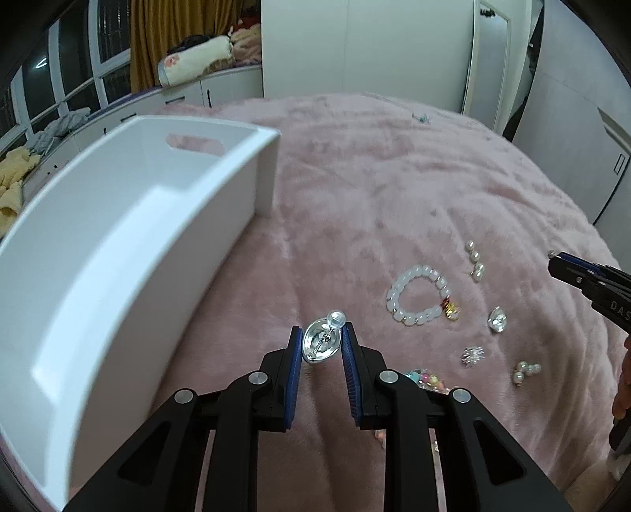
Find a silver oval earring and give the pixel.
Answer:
[320, 344]

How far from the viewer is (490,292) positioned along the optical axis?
211 mm

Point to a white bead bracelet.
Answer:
(419, 295)

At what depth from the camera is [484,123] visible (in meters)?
1.155

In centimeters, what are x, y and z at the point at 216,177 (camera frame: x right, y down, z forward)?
(-6.0, -5.5, 12.5)

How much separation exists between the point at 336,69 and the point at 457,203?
1045 millimetres

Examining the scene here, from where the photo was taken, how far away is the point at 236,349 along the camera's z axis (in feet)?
0.529

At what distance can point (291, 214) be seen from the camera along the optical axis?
0.252m

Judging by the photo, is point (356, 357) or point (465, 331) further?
point (465, 331)

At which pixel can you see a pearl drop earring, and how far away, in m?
[475, 262], 0.232 m

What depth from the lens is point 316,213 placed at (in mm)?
254

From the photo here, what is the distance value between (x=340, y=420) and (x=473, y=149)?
556 mm

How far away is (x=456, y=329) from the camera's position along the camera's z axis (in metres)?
0.188

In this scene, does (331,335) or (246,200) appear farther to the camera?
(246,200)

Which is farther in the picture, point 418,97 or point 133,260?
point 418,97

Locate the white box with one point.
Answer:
(130, 252)

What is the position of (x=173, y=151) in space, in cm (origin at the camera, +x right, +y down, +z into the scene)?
(-15.7, -13.1, 20.5)

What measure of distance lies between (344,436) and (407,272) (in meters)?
0.151

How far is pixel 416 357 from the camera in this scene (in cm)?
17.1

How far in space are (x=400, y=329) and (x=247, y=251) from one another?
0.151 m

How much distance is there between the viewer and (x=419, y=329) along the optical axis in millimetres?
186
